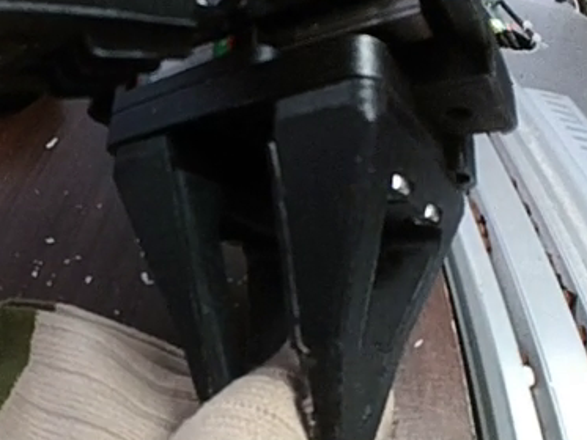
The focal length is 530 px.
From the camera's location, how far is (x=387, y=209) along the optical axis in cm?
10.5

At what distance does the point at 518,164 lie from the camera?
26.6 cm

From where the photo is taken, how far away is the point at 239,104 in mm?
103

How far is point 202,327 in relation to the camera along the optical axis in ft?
0.37

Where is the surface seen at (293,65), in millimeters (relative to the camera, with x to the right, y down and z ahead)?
(0, -29, 97)

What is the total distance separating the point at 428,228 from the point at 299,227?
0.04 metres

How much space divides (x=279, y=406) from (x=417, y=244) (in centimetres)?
5.2

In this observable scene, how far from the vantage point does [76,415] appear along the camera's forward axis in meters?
0.12

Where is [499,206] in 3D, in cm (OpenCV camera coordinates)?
(9.7, -0.7, 23.6)

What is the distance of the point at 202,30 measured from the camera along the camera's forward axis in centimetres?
11.0

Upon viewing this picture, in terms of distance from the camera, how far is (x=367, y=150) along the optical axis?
88 mm

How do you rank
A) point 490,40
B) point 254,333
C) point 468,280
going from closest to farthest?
point 490,40 → point 254,333 → point 468,280

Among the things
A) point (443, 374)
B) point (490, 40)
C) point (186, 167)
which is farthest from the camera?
point (443, 374)

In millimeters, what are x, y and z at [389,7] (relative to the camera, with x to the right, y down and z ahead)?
(18, -39, 92)

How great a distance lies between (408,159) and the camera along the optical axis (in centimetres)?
10.0

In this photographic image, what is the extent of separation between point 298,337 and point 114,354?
0.06 m

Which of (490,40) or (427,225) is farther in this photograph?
(427,225)

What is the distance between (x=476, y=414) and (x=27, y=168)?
21.7 centimetres

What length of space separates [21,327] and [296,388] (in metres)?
0.09

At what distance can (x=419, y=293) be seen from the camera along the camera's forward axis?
0.403ft

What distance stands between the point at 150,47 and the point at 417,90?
52 mm

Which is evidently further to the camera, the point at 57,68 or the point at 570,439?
the point at 570,439

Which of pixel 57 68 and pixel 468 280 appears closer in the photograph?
pixel 57 68
